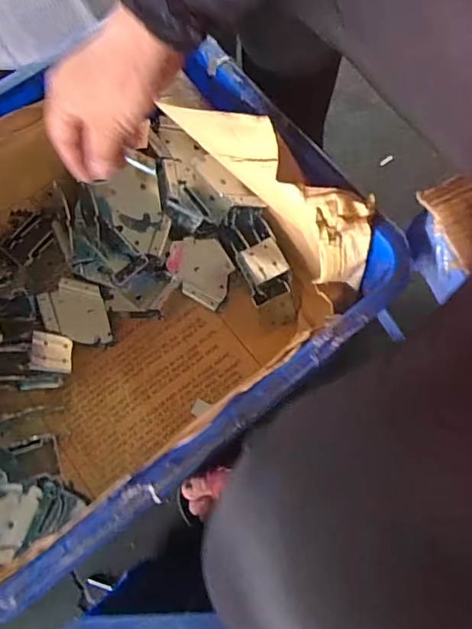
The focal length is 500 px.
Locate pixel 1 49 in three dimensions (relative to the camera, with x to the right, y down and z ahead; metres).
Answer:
(-0.298, -0.336, 0.634)

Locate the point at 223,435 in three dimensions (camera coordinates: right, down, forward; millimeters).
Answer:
(-11, 101, 416)

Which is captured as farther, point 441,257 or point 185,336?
point 185,336

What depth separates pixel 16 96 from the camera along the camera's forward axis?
514mm

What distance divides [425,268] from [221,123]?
0.822ft

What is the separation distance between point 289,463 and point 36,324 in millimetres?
479

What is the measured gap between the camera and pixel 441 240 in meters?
0.46

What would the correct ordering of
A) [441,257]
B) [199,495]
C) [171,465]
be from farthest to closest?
[199,495] > [441,257] > [171,465]

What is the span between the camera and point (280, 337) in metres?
0.69

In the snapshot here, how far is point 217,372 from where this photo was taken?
2.221 ft

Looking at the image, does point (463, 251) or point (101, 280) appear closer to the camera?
point (463, 251)

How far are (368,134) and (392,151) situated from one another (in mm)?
47

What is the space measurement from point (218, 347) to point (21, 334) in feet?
0.83

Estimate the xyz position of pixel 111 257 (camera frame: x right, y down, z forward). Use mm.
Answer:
(-170, -77, 680)

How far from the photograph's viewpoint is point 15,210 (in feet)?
2.17

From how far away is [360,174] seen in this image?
2.563 ft

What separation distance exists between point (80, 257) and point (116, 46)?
396 millimetres

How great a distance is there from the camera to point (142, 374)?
2.219 feet

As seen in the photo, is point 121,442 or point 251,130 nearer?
point 251,130

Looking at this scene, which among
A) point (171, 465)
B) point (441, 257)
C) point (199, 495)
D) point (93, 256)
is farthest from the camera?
point (93, 256)

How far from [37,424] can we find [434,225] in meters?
0.54

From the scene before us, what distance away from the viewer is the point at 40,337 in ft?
2.06

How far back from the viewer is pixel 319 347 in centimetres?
43.2
